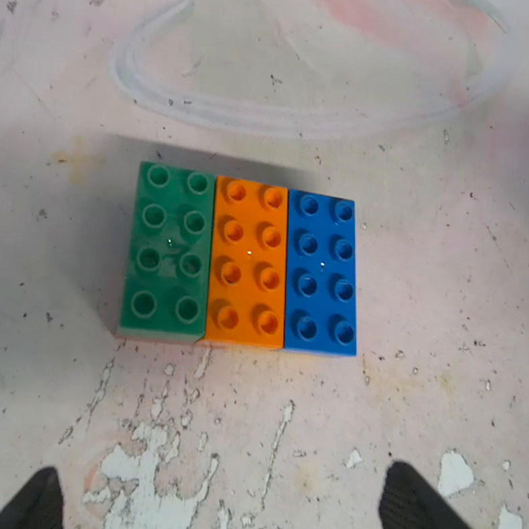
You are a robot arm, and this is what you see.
<question>In the wrist camera image, does the green brick located at (167,270) need to be moved right or left to be at the blue brick located at (321,216)?</question>
<answer>right</answer>
<question>Compared with 3 inches, is the green brick located at (167,270) wider?</question>
<answer>no</answer>
<question>Is the width of the blue brick located at (321,216) larger than 2.9 inches?</question>
<answer>no</answer>
